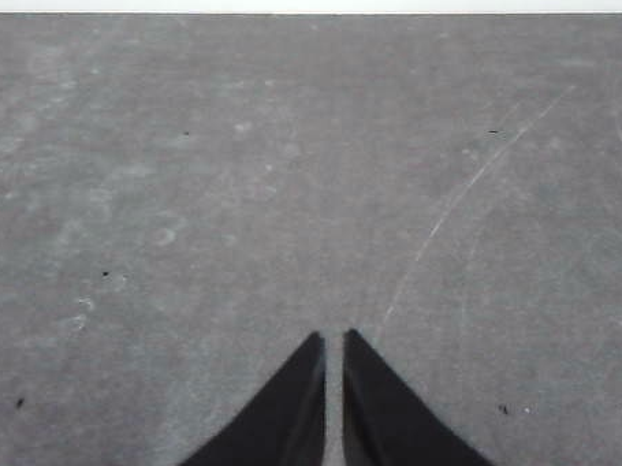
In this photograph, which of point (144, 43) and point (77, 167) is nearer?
point (77, 167)

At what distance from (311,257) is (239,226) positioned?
1.99 inches

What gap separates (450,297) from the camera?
0.307 m

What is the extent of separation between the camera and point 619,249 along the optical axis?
13.27 inches

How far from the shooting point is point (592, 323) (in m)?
0.292

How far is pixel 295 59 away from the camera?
1.876ft

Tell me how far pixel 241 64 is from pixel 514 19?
1.043ft

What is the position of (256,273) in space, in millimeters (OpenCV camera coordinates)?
(-28, 21, 323)

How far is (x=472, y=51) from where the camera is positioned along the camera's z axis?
59.0 cm

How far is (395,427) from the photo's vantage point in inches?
3.37

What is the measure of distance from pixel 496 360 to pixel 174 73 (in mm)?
390

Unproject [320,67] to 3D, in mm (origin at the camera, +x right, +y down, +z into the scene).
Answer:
(9, -151, 556)

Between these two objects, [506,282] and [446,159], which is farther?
[446,159]

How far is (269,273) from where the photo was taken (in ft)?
1.058

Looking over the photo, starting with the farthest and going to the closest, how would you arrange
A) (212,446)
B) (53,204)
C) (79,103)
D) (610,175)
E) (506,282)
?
(79,103) → (610,175) → (53,204) → (506,282) → (212,446)

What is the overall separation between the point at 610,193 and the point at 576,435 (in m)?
0.194

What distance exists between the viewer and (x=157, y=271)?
325mm

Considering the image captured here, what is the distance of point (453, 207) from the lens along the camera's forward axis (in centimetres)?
37.2

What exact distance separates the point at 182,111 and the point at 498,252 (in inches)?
10.61

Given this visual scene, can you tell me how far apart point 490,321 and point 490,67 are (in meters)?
0.334

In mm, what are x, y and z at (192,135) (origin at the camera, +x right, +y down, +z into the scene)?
(-86, -71, 447)

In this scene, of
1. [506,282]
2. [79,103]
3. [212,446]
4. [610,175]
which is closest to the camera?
[212,446]

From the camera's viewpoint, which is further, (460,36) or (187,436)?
(460,36)
